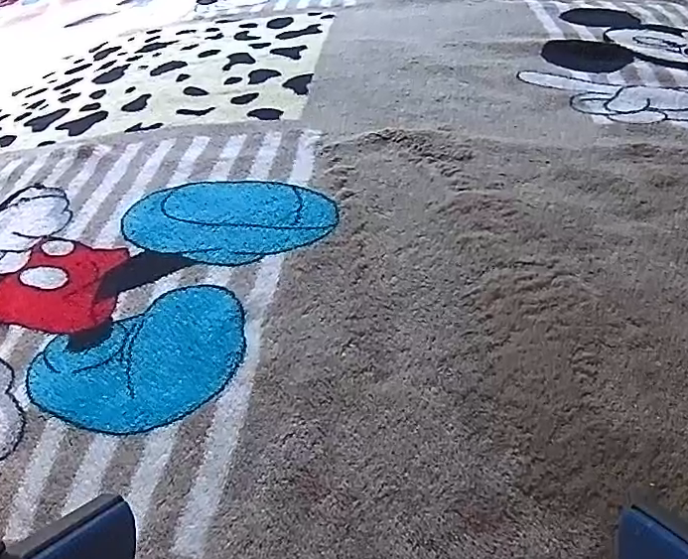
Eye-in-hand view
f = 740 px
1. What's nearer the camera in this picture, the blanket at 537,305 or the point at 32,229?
The blanket at 537,305
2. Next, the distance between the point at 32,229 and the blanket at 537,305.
26.9 cm
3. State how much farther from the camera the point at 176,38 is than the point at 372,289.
34.7 cm
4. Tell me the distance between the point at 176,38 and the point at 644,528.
63.2 cm
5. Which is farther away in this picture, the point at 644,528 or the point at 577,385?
The point at 577,385
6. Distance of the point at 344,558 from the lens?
19.9 cm
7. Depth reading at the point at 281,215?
35.4 cm
